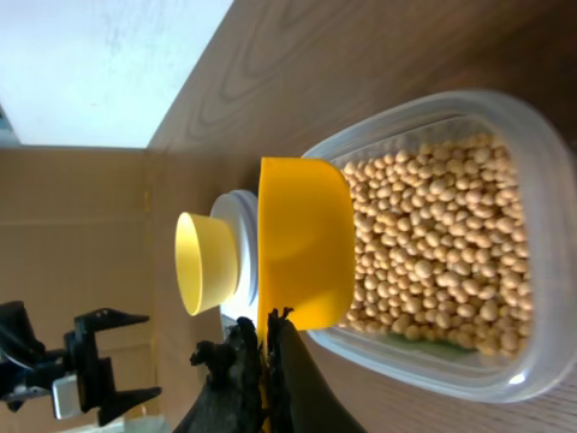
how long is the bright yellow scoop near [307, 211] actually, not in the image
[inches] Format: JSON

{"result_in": 2.2}

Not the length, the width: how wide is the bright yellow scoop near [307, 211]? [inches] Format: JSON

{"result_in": 1.2}

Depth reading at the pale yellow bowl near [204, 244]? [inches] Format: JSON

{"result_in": 16.3}

